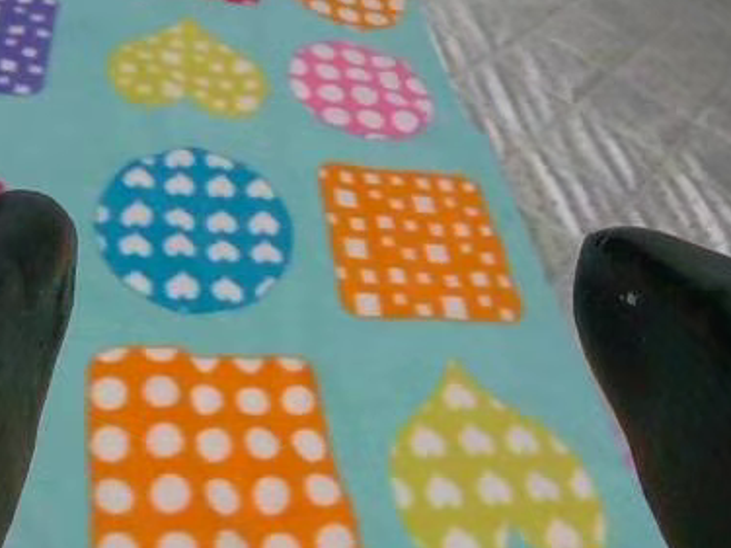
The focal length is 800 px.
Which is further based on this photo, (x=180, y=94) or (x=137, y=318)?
(x=180, y=94)

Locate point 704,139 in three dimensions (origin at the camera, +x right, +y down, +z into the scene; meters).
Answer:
(0.328, -0.132, 0.801)

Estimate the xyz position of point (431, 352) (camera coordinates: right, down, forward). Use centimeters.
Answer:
(4.0, 4.8, 50.5)

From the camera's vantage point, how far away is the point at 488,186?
630 mm

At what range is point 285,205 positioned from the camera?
54.2cm

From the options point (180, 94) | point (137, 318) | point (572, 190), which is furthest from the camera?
point (572, 190)

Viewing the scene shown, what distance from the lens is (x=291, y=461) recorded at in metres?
0.425

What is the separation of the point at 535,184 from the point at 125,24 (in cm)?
35.7

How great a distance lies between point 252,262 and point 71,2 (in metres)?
0.290

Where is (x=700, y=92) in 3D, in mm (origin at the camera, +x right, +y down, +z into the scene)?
(354, -194, 867)

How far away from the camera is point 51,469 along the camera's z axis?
37.8cm

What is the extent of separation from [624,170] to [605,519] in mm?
346

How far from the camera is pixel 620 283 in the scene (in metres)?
0.094

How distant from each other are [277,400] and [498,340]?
0.525ft

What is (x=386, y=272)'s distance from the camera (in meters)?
0.534

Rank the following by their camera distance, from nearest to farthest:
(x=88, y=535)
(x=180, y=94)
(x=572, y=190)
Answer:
(x=88, y=535) → (x=180, y=94) → (x=572, y=190)

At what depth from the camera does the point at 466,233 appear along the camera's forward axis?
0.585 meters

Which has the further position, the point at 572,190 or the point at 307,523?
the point at 572,190

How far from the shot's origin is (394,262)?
542 millimetres

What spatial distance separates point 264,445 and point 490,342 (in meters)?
0.173

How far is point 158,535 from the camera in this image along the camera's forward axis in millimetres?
376

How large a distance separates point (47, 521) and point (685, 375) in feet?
1.139
